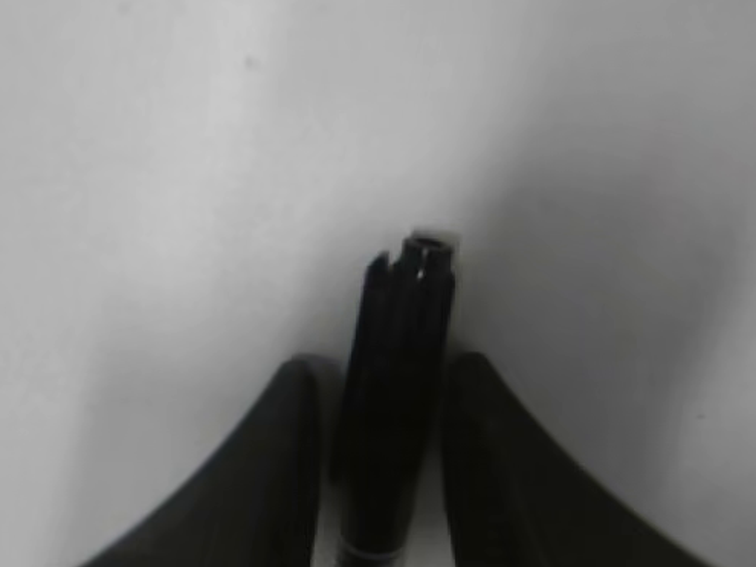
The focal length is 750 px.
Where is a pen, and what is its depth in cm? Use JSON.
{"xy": [408, 294], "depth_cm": 10.7}
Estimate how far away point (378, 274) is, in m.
0.11
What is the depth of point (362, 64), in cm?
10.5
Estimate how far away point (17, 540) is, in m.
0.13
